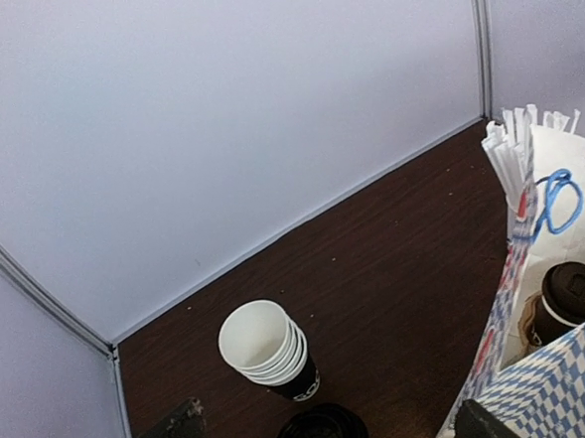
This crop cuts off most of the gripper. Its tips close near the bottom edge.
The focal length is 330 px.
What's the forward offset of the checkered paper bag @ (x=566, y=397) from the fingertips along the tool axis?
6.2 cm

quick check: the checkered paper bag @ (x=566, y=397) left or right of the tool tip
Right

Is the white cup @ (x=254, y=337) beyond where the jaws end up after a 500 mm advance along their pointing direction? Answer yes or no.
No

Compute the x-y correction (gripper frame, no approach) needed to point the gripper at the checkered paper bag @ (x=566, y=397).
17.4 cm to the right and 8.9 cm down

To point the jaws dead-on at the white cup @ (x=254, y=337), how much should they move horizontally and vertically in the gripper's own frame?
8.8 cm to the left and 16.3 cm down

